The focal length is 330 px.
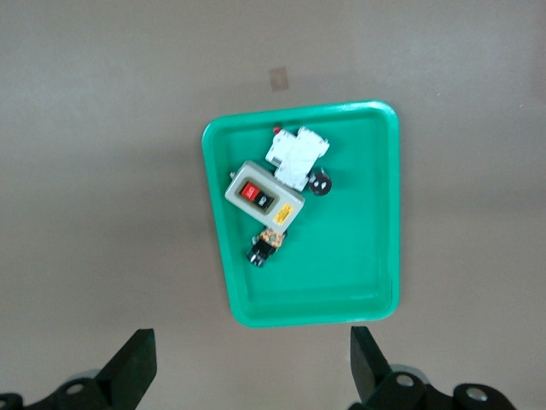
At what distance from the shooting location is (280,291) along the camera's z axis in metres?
0.543

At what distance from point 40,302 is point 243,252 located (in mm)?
379

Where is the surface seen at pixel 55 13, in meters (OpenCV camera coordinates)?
(-0.292, -0.258, 0.434)

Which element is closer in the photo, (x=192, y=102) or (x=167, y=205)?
(x=192, y=102)

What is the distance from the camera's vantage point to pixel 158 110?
1.526 feet

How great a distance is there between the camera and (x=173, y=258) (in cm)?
53.5

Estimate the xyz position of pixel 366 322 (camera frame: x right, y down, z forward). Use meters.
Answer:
(0.153, 0.191, 0.555)

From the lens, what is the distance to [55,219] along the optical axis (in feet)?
1.722

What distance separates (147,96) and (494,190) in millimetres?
514

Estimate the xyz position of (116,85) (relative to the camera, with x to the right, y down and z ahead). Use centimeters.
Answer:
(-22.2, -17.1, 45.8)

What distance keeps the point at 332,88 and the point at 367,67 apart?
52 millimetres

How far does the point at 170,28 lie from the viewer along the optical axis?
432mm

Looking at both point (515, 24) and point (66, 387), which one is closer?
point (66, 387)

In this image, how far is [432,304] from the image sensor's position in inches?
21.20

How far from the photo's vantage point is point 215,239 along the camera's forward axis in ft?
1.711

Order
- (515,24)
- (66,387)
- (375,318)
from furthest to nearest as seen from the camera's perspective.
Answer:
(375,318)
(515,24)
(66,387)

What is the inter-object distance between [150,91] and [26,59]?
0.574 feet

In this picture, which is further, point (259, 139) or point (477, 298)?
point (477, 298)

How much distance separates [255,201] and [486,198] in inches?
13.31

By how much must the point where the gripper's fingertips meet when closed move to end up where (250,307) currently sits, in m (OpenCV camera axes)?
(-0.031, 0.101, 0.379)

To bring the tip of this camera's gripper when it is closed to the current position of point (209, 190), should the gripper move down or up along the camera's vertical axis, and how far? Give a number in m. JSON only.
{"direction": "up", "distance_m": 0.088}

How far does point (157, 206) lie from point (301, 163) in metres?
0.234

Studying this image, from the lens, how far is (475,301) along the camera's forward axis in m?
0.533

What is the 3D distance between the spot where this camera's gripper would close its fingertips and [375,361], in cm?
6.7

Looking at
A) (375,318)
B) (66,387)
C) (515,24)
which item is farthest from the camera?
(375,318)

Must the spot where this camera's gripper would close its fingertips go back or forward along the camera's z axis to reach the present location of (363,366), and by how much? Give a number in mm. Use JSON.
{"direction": "back", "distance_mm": 40}

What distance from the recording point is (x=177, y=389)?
2.037ft
